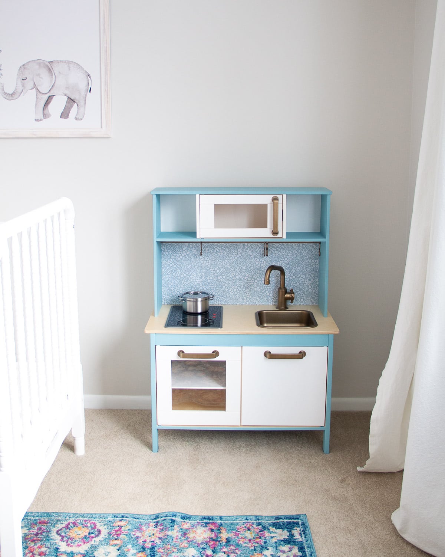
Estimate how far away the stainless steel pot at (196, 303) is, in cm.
263.9
